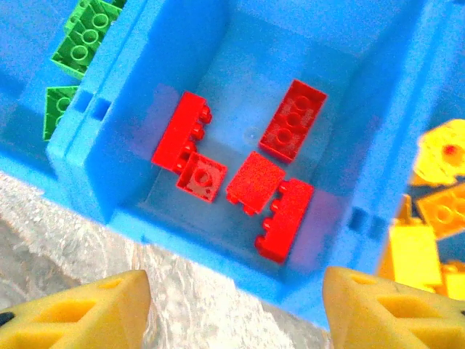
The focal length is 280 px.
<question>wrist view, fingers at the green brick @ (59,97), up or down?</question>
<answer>up</answer>
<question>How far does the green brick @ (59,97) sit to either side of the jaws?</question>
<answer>left 5.9 in</answer>
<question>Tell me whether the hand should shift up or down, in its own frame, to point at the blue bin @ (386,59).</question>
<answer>up</answer>
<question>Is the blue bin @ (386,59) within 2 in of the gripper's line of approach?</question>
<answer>no</answer>
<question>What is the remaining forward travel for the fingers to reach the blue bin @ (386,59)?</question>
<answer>4.8 in</answer>
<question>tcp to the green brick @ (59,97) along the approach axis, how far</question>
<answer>7.0 in</answer>
